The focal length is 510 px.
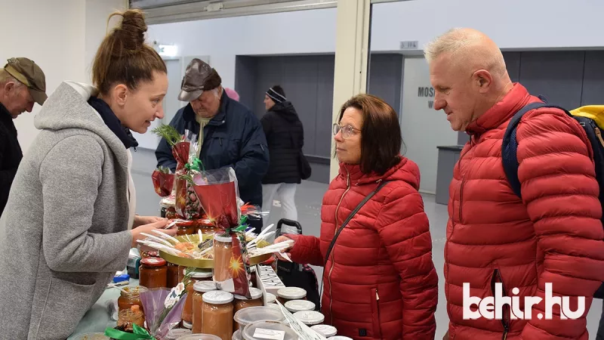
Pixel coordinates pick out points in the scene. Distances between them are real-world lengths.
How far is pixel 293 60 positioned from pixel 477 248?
33.2 ft

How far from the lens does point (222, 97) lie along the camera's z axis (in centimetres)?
349

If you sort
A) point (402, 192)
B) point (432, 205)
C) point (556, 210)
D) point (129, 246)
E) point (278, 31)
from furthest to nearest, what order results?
point (278, 31)
point (432, 205)
point (402, 192)
point (129, 246)
point (556, 210)

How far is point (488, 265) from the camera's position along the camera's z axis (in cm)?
146

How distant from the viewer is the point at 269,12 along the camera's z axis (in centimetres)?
463

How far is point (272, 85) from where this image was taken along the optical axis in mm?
11703

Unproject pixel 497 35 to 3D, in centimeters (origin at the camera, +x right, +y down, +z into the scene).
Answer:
(314, -216, 815)

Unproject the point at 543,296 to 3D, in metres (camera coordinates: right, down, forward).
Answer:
(0.61, 0.32, 1.28)

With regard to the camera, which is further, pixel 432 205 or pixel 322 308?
pixel 432 205

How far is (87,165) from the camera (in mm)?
1404

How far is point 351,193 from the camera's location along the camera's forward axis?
2.01 meters

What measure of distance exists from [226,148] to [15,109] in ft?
4.61

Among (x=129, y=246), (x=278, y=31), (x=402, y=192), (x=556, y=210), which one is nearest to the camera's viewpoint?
(x=556, y=210)

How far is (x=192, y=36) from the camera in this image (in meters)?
11.8

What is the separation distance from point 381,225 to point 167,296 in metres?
0.81

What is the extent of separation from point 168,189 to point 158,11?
12.1ft

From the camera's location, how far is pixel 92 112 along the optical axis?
149 cm

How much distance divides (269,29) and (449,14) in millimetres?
3954

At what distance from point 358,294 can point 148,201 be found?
6.29 meters

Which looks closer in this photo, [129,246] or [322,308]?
[129,246]

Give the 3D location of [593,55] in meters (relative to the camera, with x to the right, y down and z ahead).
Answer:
(4.47, -1.75, 7.80)

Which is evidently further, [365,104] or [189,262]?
[365,104]

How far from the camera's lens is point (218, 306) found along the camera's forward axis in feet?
4.45
